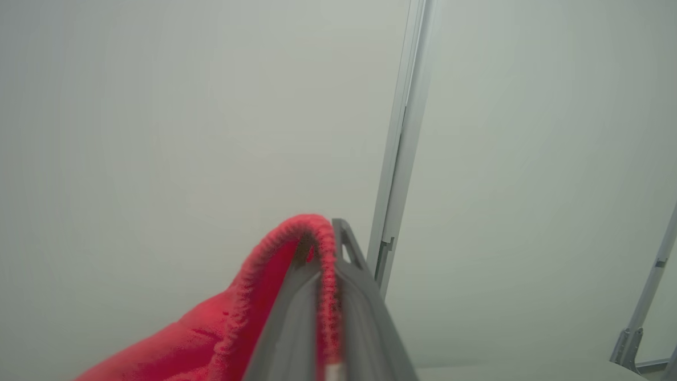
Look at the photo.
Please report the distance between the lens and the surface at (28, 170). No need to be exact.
45 centimeters
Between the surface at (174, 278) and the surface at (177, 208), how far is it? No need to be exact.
14 centimeters
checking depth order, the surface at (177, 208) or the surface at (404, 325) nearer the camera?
The surface at (177, 208)
